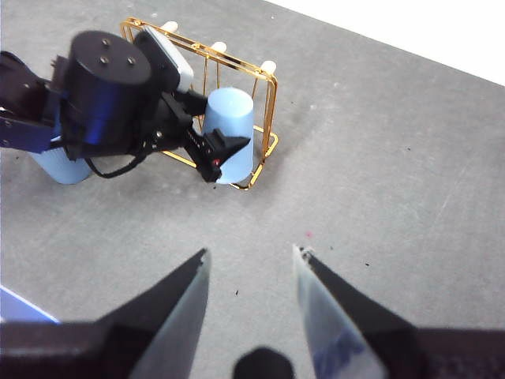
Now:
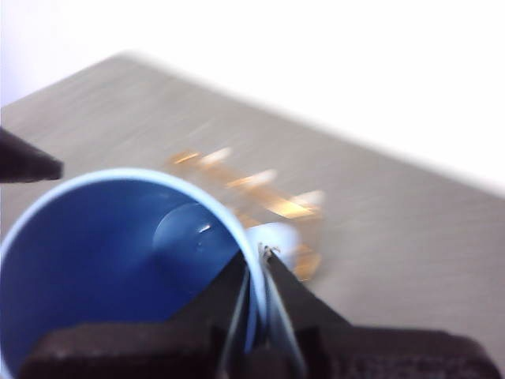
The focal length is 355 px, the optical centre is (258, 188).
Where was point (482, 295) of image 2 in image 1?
[428, 165]
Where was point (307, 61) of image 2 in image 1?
out of view
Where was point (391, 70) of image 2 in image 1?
out of view
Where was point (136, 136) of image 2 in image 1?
[78, 19]
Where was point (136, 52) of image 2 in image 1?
out of view
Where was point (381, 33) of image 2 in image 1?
out of view
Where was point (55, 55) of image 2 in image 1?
out of view
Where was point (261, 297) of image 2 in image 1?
moved
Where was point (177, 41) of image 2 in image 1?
out of view
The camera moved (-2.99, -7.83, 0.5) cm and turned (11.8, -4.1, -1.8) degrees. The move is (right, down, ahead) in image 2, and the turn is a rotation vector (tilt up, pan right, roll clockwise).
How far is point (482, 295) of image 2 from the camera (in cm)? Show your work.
Match in image 1: (428, 165)
Lens distortion: small
Corrected for the turn = (428, 165) rotated by (-11.8, 4.1, 1.8) degrees = (462, 245)
Shift in y = 245 - 295 = -50 px
Pixels from centre = 245 - 188 = 57 px
Depth = (focal length · move down - pixels from centre · move ahead) / shift = (355 · (-7.83) - 57 · 0.5) / (-50) = (-2779.65 - 28.5) / (-50) = -2808.15 / (-50) = 56.2 cm
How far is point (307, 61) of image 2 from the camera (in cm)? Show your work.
Match in image 1: out of view, so can't triangulate
Estimated depth ≈ 81.2 cm
